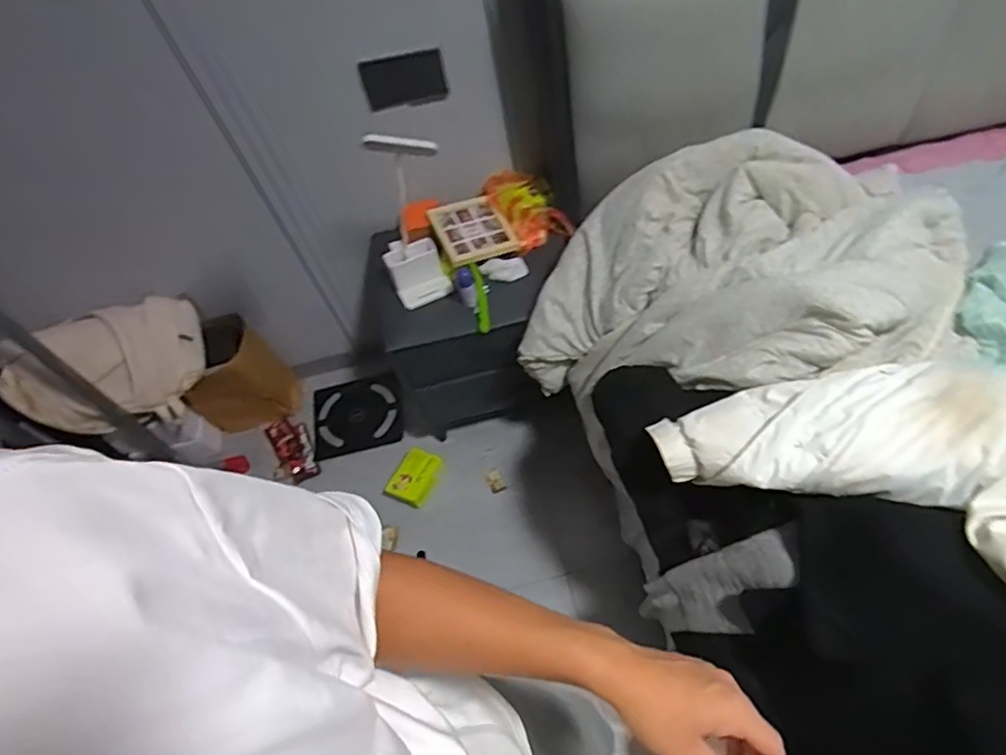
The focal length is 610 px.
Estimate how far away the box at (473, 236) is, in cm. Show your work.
Endpoints: (438, 242), (508, 222)
Real size ≈ 18.1 cm
Apparent size = sqrt((508 - 438)^2 + (242 - 222)^2) = 73 px
Distance = focal length * real size / apparent size = 610 * 18.1 / 73 = 151.2 cm
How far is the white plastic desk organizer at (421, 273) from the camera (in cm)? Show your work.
Endpoints: (397, 240), (425, 305)
Real size ≈ 17.1 cm
Apparent size = sqrt((425 - 397)^2 + (305 - 240)^2) = 71 px
Distance = focal length * real size / apparent size = 610 * 17.1 / 71 = 146.9 cm
